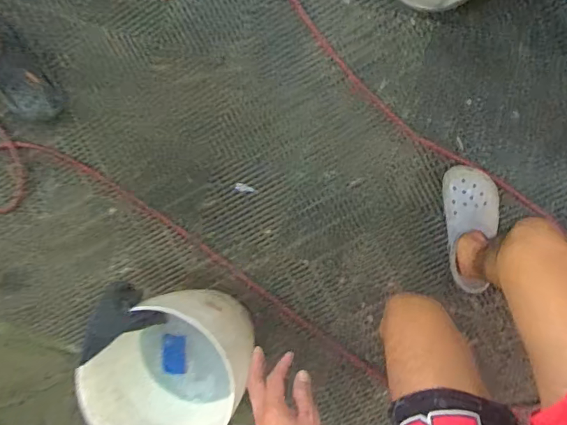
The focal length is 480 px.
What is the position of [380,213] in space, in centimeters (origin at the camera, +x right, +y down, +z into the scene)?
(23.5, 0.3, 114.0)

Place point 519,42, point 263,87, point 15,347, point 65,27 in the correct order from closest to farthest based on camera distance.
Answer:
point 519,42 → point 263,87 → point 65,27 → point 15,347

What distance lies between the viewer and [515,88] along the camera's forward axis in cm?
100.5

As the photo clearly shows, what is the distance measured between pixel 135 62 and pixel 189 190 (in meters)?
0.34

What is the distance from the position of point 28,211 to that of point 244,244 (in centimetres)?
60.4

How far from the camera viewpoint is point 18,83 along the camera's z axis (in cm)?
126.2

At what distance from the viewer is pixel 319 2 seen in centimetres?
110.4

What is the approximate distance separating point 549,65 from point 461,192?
326mm

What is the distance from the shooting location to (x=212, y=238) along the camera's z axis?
4.099ft

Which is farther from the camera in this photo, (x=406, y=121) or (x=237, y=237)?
(x=237, y=237)

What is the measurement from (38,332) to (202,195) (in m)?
0.69

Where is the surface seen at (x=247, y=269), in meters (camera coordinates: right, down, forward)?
(-0.088, 0.145, 1.237)

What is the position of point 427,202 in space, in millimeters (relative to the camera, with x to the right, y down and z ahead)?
(345, -24, 1113)

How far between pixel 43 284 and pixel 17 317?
5.60 inches

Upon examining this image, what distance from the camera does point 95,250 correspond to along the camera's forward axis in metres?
1.35

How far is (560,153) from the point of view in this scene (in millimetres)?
1016

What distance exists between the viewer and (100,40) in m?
1.23

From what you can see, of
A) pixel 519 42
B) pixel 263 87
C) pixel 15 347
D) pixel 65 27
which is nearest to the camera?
pixel 519 42

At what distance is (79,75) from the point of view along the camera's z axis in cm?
126.5

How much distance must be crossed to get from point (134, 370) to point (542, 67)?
1117mm

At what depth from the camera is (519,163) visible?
3.420ft

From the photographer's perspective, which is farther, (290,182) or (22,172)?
(22,172)
